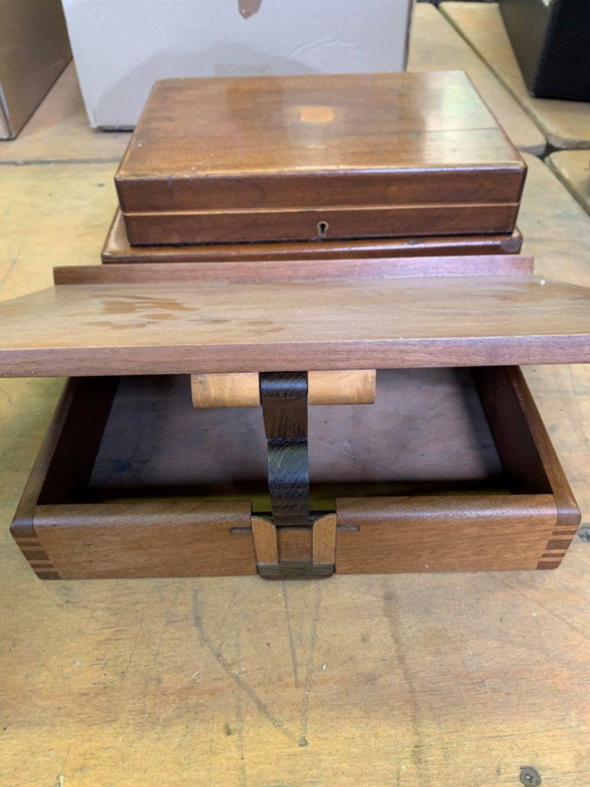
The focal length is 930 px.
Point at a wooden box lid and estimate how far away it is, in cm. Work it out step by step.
Pixel: (317, 160)
Endpoints: (122, 163), (518, 157)
Size in pixels = sqrt((518 - 122)^2 + (163 - 157)^2) = 396 px
True size: about 28.7 cm
Depth = focal length * true size / size in pixels = 930 * 28.7 / 396 = 67.4 cm
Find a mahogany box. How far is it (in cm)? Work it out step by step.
Pixel: (305, 247)
Endpoints: (100, 253), (519, 244)
Size in pixels = sqrt((519 - 100)^2 + (253 - 244)^2) = 419 px
True size: about 30.5 cm
Depth = focal length * true size / size in pixels = 930 * 30.5 / 419 = 67.7 cm
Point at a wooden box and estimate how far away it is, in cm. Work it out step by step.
Pixel: (357, 473)
Endpoints: (27, 489), (561, 473)
Size in pixels = sqrt((561 - 27)^2 + (489 - 473)^2) = 534 px
True size: about 34.5 cm
Depth = focal length * true size / size in pixels = 930 * 34.5 / 534 = 60.1 cm
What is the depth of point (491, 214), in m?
0.670
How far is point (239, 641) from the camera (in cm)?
54.2
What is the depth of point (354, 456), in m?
0.624
